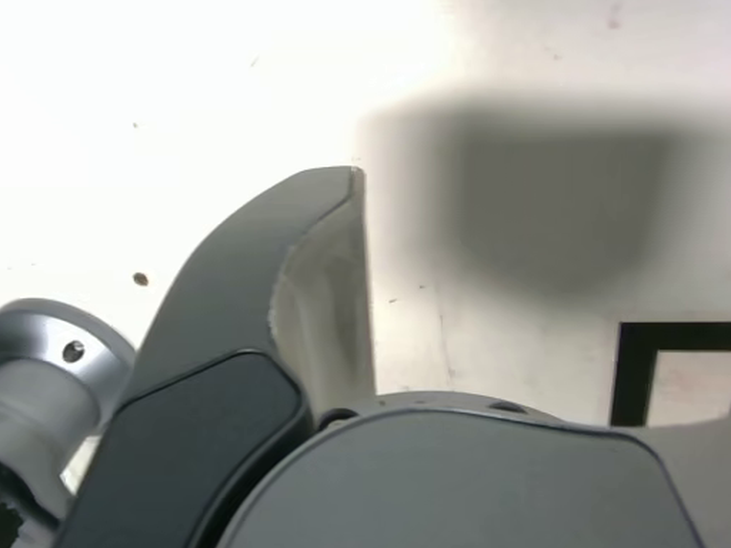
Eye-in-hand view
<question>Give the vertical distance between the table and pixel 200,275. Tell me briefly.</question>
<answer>It's 0.139 m up.</answer>
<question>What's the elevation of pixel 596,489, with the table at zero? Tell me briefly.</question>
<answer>Its height is 0.169 m.</answer>
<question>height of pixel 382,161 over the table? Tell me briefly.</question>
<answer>Its height is 0.000 m.</answer>
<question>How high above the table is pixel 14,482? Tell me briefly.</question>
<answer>Its height is 0.079 m.</answer>
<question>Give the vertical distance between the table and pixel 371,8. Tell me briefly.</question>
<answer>It's 0.000 m up.</answer>
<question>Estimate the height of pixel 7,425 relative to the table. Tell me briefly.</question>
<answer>It's 0.061 m up.</answer>
